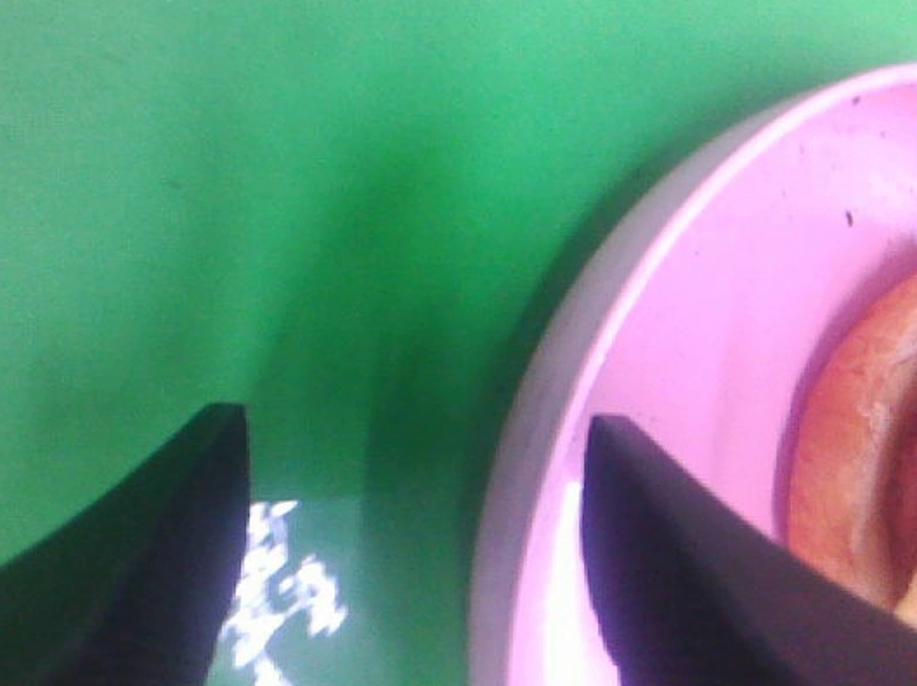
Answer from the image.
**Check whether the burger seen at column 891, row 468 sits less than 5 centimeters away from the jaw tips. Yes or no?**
no

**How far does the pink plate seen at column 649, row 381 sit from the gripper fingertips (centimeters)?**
6.1

